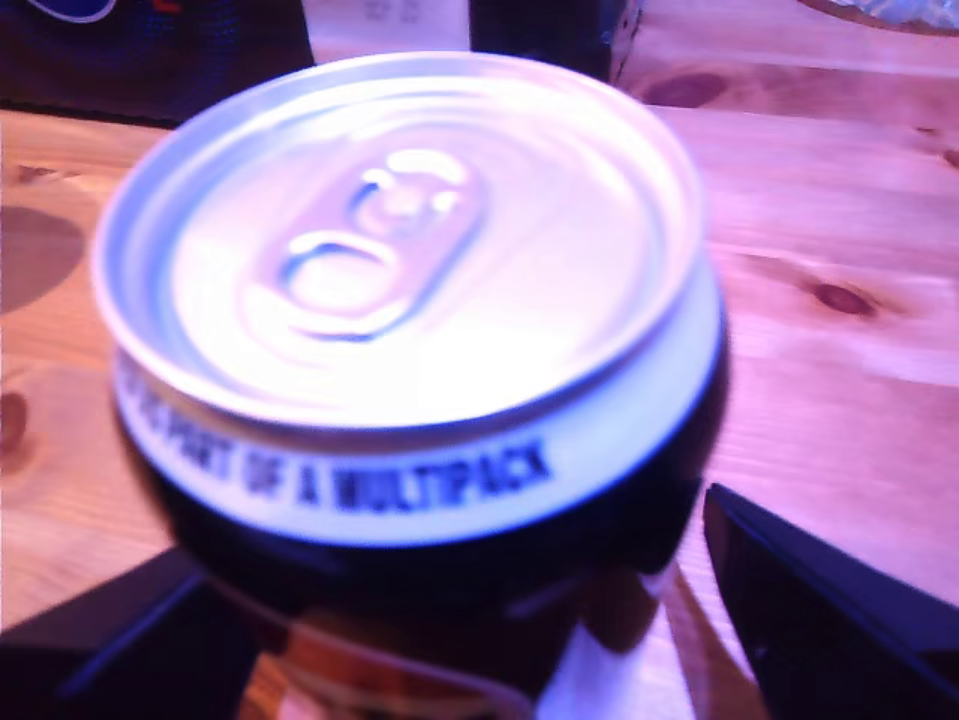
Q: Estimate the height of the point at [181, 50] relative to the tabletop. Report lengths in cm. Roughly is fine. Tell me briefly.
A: It's 4 cm up.
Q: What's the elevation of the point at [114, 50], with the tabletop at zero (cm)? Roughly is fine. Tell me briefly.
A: Its height is 3 cm.
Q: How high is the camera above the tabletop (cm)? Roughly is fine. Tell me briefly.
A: The camera is at 15 cm.
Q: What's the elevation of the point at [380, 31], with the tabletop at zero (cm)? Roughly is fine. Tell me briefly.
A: Its height is 5 cm.
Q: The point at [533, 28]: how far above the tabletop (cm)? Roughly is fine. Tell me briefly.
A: It's 5 cm up.
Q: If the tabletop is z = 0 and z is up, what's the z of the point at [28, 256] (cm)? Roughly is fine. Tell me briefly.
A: It's 0 cm up.
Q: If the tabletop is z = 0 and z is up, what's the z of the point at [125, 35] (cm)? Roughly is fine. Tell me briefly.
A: It's 4 cm up.
